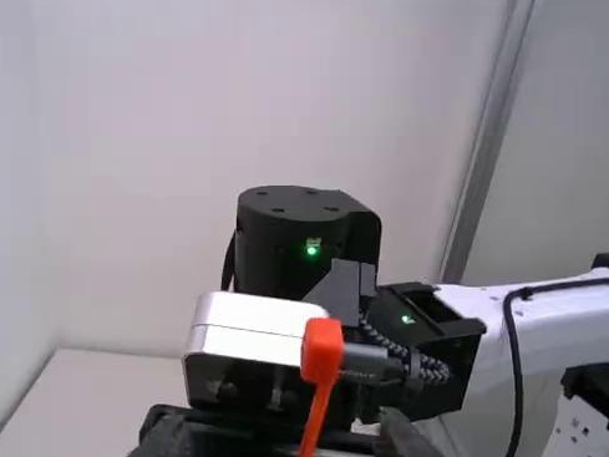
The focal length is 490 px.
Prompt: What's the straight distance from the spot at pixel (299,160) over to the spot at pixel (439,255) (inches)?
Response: 13.5 inches

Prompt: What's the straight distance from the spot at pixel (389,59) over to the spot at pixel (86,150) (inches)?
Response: 21.8 inches

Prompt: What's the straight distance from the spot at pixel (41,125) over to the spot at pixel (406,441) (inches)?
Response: 36.6 inches

